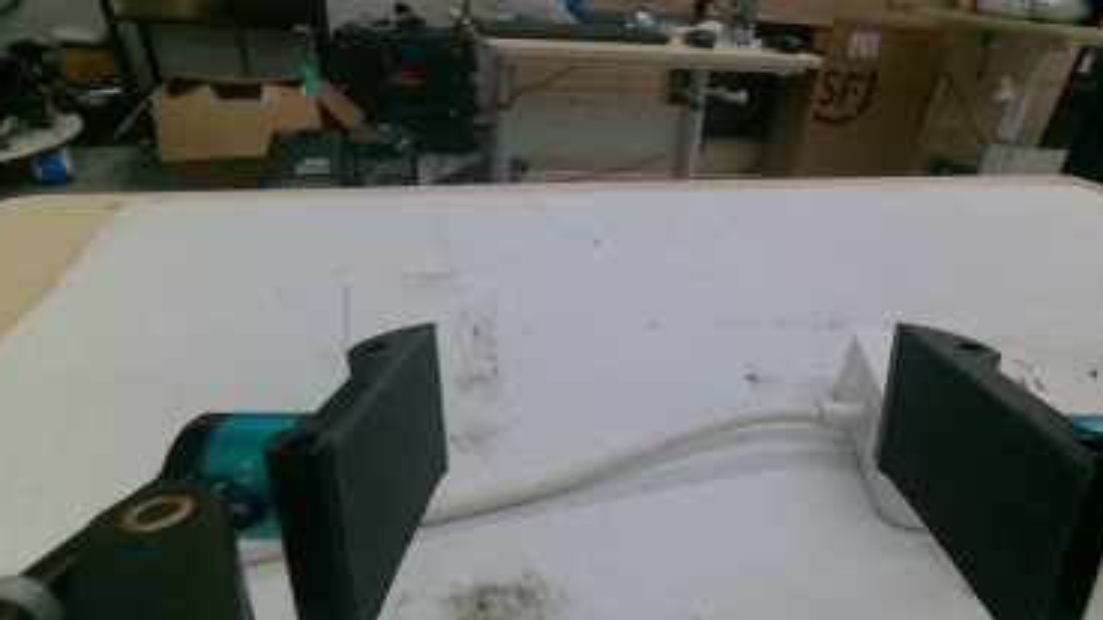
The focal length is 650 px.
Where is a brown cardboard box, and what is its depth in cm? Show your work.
Pixel: (849, 115)
Opposite edges: (784, 86), (924, 118)
Size in pixels = √((924 - 784)² + (118 - 86)²) = 144 px
Real size ≈ 61.2 cm
Depth = focal length · real size / size in pixels = 650 · 61.2 / 144 = 276.2 cm
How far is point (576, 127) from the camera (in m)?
1.929
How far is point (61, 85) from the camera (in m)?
2.444
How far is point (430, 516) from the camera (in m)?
0.204
